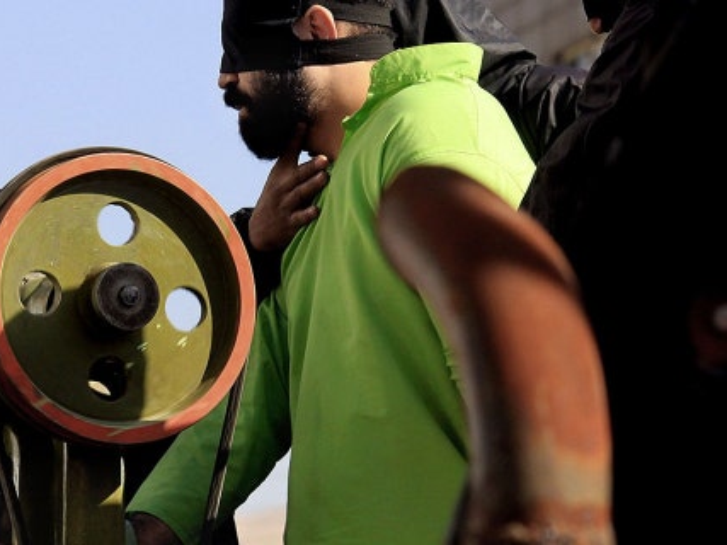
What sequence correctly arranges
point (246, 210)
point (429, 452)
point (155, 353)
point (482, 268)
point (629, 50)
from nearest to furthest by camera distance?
point (482, 268)
point (629, 50)
point (429, 452)
point (155, 353)
point (246, 210)

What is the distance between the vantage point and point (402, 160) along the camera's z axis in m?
2.50

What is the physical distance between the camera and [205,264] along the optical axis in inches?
117

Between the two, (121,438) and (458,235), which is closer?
(458,235)

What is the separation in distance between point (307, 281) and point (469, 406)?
1629 mm

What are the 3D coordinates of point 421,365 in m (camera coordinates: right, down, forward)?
(0.08, 0.13, 2.48)

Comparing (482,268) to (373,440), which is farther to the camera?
(373,440)

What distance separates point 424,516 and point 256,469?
0.63 meters

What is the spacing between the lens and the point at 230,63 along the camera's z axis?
3555mm

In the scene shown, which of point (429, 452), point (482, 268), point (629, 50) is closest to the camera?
point (482, 268)

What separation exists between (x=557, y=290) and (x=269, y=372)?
1924 mm

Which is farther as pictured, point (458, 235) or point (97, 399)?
point (97, 399)

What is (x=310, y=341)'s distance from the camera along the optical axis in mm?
2647

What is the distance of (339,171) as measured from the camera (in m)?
2.78

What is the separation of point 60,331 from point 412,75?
674mm

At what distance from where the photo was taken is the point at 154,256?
2915 millimetres

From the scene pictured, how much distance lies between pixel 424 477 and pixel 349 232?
39 centimetres

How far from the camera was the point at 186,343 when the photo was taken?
2930 millimetres

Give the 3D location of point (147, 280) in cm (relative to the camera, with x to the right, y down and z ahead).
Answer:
(-34, 1, 286)

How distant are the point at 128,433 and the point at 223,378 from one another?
0.19 metres

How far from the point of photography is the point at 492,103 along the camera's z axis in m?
2.79

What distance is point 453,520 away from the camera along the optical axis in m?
1.16

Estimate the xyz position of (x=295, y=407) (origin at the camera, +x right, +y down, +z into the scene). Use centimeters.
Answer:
(-10, 20, 272)
